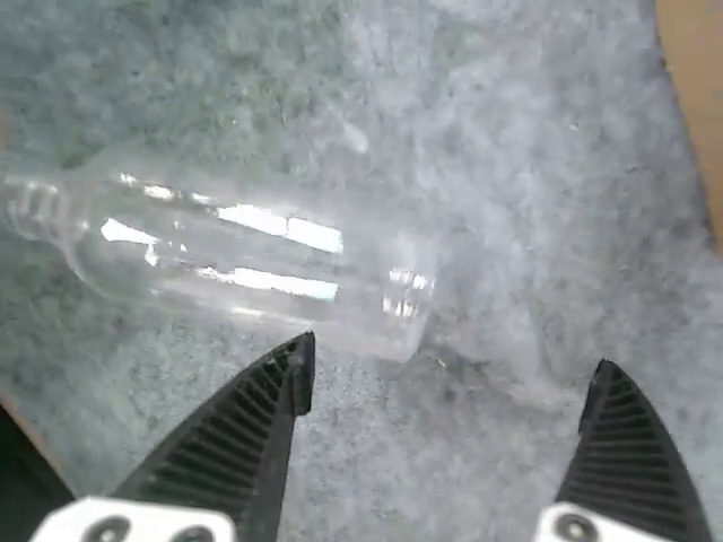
proximity winner the point at x=184, y=270 vs the point at x=372, y=496: the point at x=184, y=270
Euclidean the point at x=485, y=262–the point at x=372, y=224: 0.038 meters
camera-to-point at x=372, y=224 distance: 0.158 meters
the point at x=323, y=28 distance from viewpoint: 0.144 meters
camera range to the point at x=464, y=211: 0.158 meters
the point at x=155, y=84 depth: 0.146 meters
depth of the point at x=485, y=262: 0.162 meters
